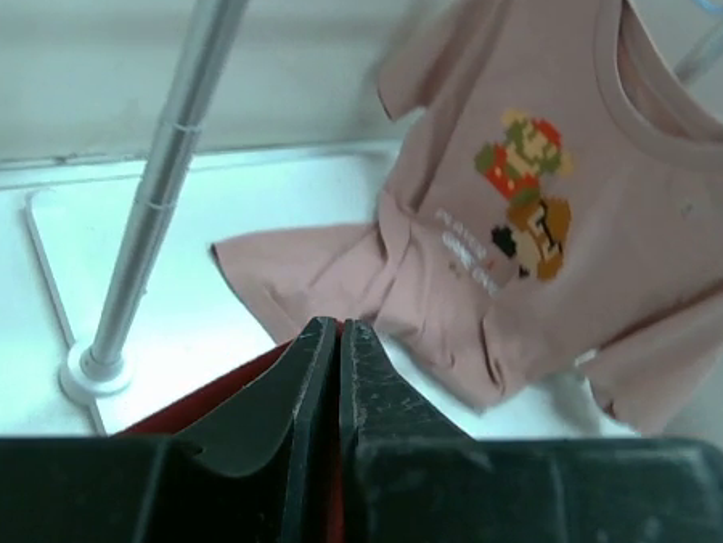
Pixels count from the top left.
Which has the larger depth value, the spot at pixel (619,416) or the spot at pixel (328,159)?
The spot at pixel (328,159)

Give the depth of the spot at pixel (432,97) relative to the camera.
~75.3 centimetres

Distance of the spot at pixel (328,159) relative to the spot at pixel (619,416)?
~46.1 centimetres

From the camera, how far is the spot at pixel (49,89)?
~58.2 centimetres

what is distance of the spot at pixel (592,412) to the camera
~76.7 centimetres

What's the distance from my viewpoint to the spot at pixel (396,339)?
~69.0 centimetres

